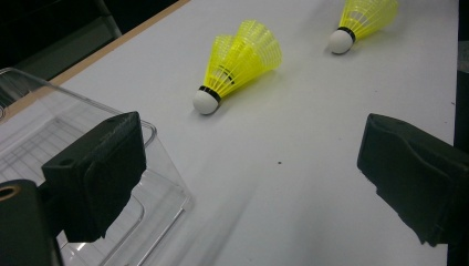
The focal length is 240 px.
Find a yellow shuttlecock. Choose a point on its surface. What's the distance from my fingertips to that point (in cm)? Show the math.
Where the fingertips would meet: at (256, 146), depth ≈ 11.2 cm
Yellow shuttlecock: at (247, 52), depth ≈ 25.4 cm
Ahead = object depth − fingertip depth = 25.4 − 11.2 = 14.2 cm
Right of the fingertips ≈ 0.4 cm
Down from the fingertips ≈ -9.1 cm
Total distance = √(ahead² + right² + down²) = √(14.2² + 0.4² + (-9.1)²) = 16.9 cm
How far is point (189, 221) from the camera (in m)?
0.176
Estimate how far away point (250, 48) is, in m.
0.255
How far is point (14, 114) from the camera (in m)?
0.348
